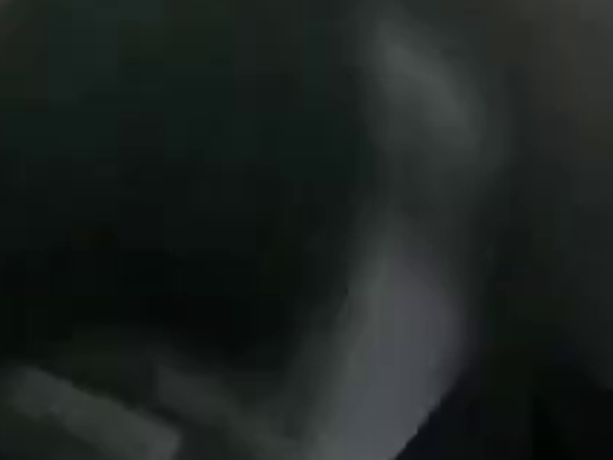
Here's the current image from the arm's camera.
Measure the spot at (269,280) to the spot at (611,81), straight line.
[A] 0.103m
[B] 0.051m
B

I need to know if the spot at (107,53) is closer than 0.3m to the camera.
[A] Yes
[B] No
A

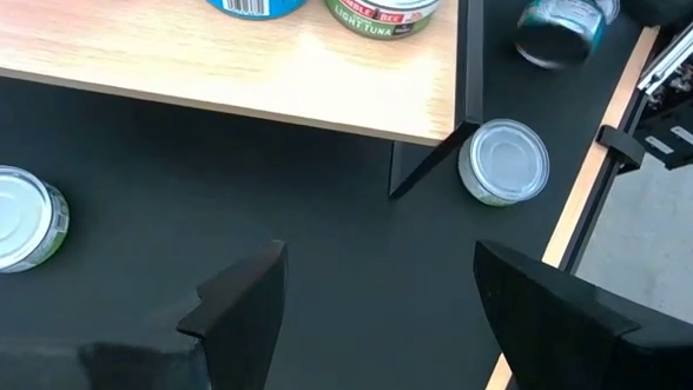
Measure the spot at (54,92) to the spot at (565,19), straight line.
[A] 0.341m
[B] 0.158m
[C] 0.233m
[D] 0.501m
D

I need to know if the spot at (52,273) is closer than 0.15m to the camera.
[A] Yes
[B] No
B

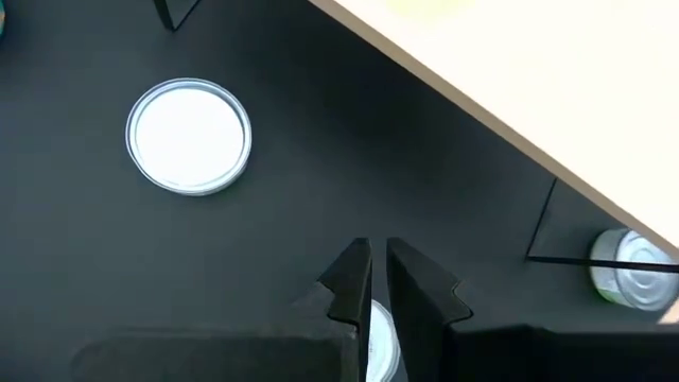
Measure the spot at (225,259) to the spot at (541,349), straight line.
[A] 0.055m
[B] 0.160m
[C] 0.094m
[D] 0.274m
D

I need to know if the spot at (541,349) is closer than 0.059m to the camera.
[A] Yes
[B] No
A

